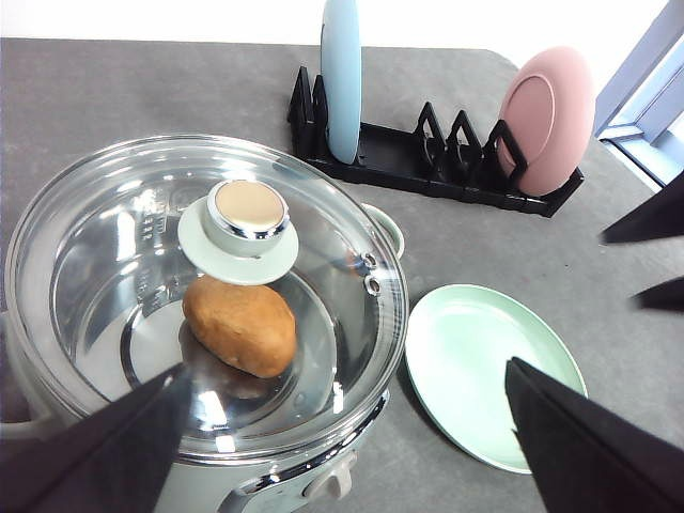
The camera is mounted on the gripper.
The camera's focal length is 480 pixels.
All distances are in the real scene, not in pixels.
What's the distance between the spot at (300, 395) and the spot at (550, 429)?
That's roughly 0.307 m.
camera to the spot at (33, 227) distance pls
0.285 m from the camera.
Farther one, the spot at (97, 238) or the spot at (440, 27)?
Looks like the spot at (440, 27).
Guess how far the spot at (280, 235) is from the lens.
It's 0.281 m away.
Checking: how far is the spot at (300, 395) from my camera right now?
About 0.387 m.
